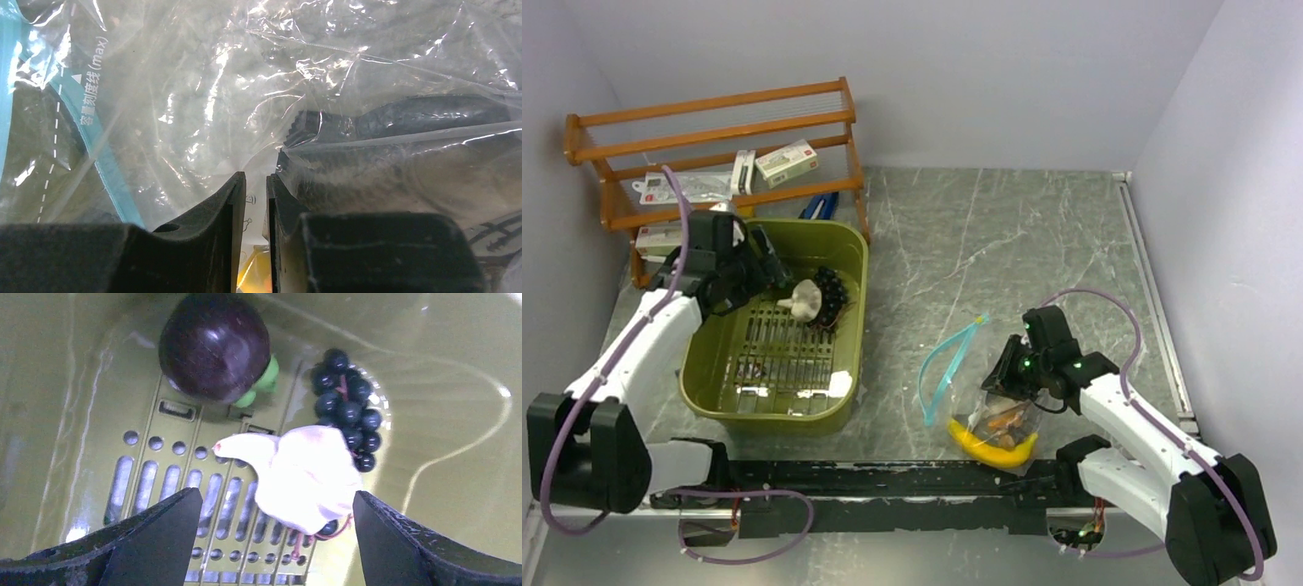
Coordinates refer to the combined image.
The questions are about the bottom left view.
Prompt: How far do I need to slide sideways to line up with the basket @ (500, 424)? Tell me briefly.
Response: Close to 6.3 inches right.

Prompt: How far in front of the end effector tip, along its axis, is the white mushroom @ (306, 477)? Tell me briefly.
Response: About 1.8 inches.

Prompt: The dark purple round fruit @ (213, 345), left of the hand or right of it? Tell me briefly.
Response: Left, no doubt.

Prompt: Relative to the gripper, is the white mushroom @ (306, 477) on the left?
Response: no

